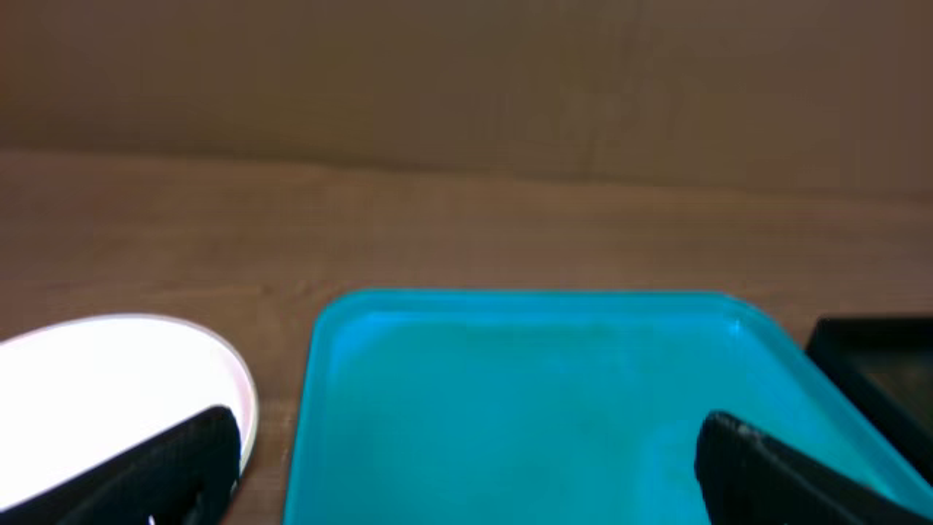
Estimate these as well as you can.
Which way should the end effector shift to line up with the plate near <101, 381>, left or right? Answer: left
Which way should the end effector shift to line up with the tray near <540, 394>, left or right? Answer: right
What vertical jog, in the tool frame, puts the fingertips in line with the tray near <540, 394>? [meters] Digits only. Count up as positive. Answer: -0.171
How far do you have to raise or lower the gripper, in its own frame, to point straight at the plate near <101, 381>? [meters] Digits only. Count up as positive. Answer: -0.130
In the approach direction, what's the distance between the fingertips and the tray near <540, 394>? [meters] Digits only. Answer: 0.204
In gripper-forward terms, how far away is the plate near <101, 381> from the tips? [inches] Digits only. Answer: 6.6
